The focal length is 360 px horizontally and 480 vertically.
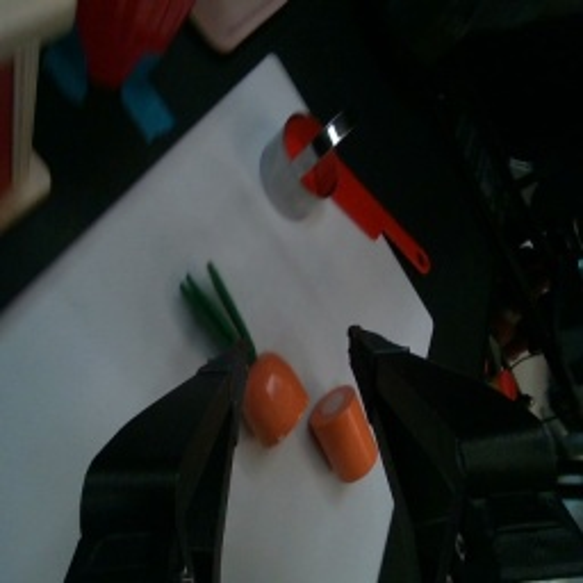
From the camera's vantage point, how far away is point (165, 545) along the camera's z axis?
6.9 centimetres

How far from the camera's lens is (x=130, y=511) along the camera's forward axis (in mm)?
69

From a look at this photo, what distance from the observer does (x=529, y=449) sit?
7.2cm

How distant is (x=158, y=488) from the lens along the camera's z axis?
0.228 feet
